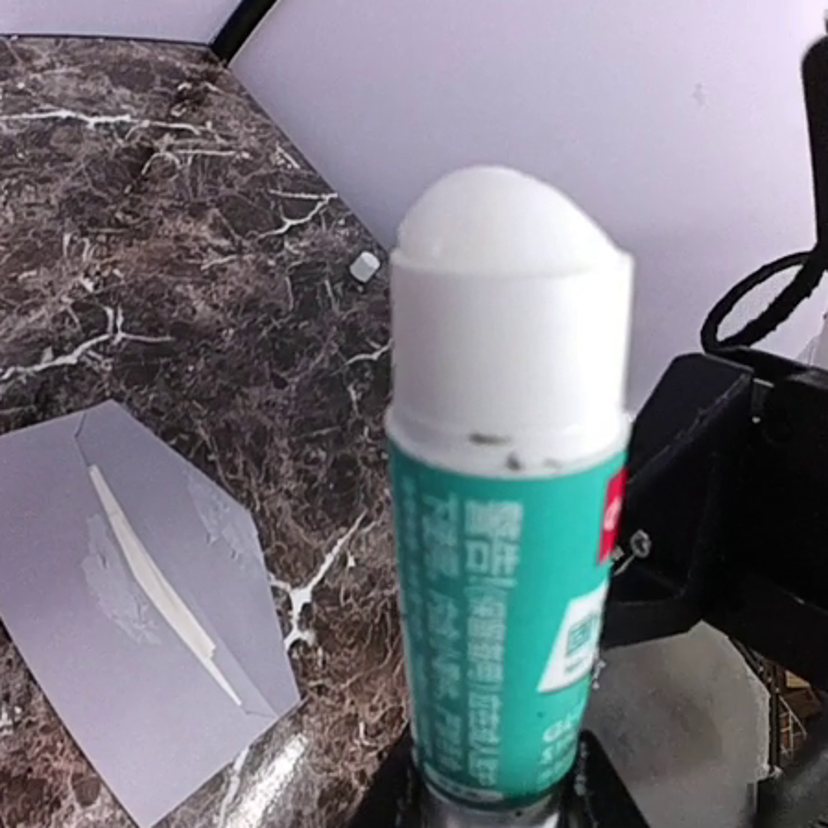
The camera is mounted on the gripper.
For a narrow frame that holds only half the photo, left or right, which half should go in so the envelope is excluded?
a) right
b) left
a)

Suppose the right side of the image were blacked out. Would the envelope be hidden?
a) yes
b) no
b)

